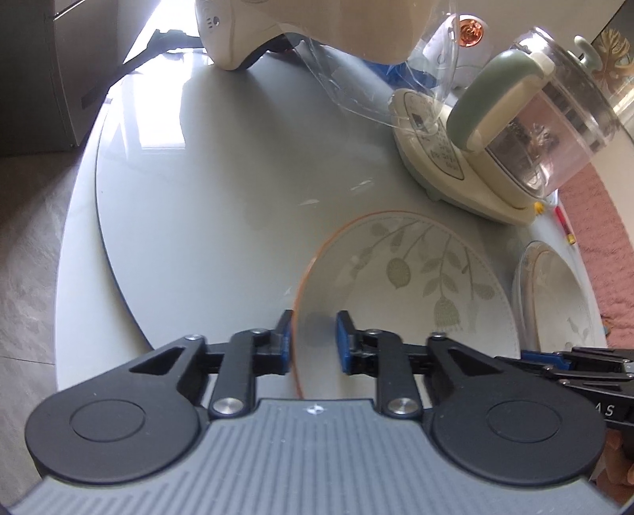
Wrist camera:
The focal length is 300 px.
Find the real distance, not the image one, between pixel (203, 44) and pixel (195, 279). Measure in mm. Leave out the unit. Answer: 270
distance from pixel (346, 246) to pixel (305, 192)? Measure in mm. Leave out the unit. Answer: 63
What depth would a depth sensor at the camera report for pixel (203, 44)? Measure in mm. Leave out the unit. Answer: 259
